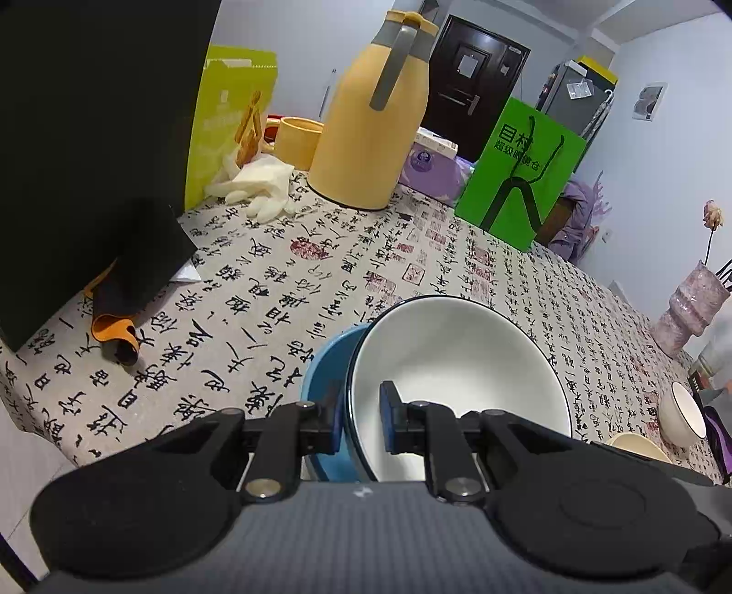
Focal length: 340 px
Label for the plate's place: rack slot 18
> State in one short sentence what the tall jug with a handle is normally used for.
It is used for holding and pouring drinks.
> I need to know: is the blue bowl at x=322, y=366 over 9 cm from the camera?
yes
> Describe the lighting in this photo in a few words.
Bright and fairly even
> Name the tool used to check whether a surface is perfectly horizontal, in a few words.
A spirit level
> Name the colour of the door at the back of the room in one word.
Brown
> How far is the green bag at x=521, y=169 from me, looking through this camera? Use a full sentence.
The scene depth at the green bag at x=521, y=169 is 58.2 cm.
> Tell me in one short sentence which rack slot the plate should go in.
The plate should go in rack slot 18.
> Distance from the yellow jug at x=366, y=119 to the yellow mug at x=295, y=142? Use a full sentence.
A string stretched from the yellow mug at x=295, y=142 to the yellow jug at x=366, y=119 would measure 17.2 cm.
